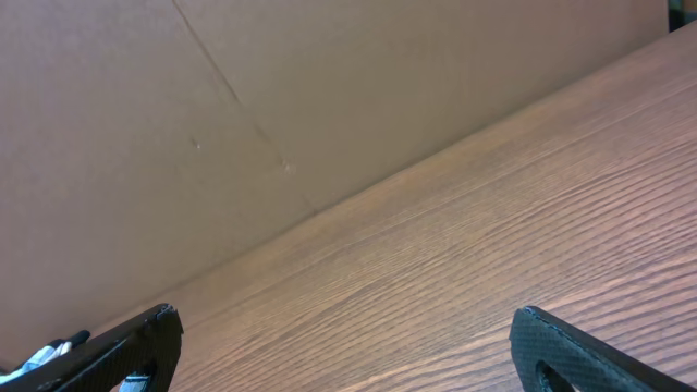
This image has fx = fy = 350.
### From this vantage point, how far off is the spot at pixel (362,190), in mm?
Approximately 649 mm.

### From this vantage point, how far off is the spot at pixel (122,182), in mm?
Approximately 596 mm.

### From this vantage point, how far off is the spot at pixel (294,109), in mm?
Approximately 564 mm.

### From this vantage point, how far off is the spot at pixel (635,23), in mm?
Approximately 550 mm.

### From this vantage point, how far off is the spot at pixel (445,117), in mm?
Approximately 595 mm.

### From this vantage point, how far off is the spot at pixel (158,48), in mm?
Approximately 500 mm.

